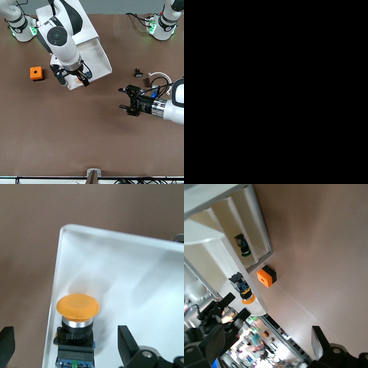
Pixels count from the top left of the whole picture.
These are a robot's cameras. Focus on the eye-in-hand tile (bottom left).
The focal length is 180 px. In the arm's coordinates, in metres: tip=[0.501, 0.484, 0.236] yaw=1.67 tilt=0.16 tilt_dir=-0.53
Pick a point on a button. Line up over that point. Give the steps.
Button: at (75, 333)
Going straight down, the gripper lands at: (67, 324)
Gap right in the picture ≈ 0.008 m
Gap up in the picture ≈ -0.009 m
Picture right, in the arm's axes = (cos(yaw), sin(yaw)) = (cos(1.67), sin(1.67)) = (-0.099, 0.995)
Picture up, in the arm's axes = (-sin(yaw), cos(yaw)) = (-0.995, -0.099)
Move = gap right * picture right + gap up * picture up = 0.008 * (-0.099, 0.995) + (-0.009) * (-0.995, -0.099) = (0.008, 0.009) m
Target = tip + move = (0.501, 0.484) + (0.008, 0.009) = (0.509, 0.493) m
Distance to move = sqrt(0.008^2 + 0.009^2) = 0.012 m
Lined up before moving (within 0.02 m)? 0.012 < 0.02, so yes
